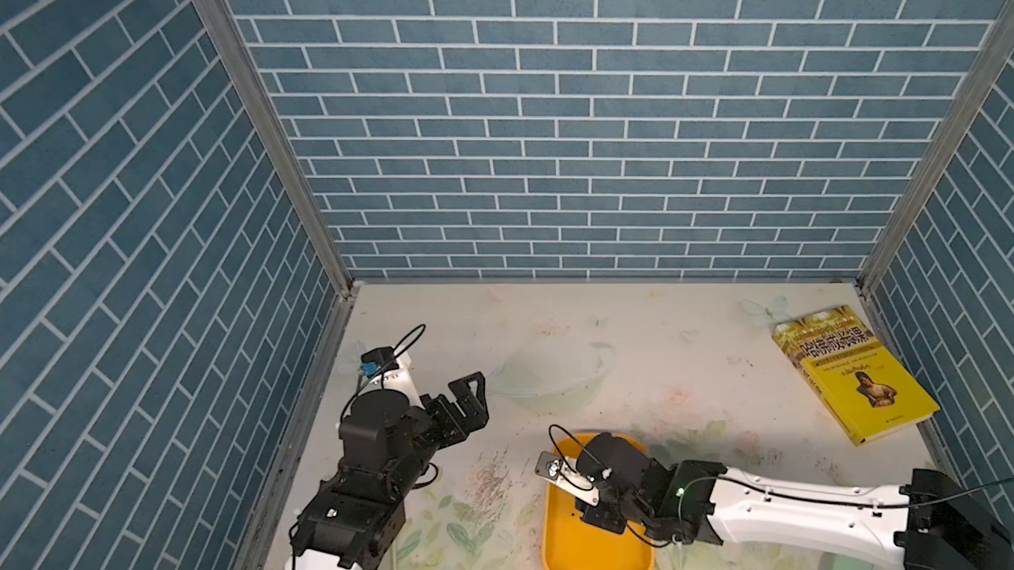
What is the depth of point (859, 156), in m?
1.03
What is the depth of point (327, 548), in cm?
50.4
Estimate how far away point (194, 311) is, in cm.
79.3
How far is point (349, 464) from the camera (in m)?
0.55
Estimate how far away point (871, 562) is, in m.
0.48
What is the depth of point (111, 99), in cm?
65.9
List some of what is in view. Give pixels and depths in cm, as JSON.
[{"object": "yellow book", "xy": [874, 396], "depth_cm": 100.8}]
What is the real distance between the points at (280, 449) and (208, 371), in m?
0.25
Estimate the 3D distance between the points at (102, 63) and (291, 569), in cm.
62.8
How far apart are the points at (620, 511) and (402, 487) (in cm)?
25.7
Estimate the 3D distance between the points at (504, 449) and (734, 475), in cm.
50.1
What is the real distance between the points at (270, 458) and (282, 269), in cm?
34.9
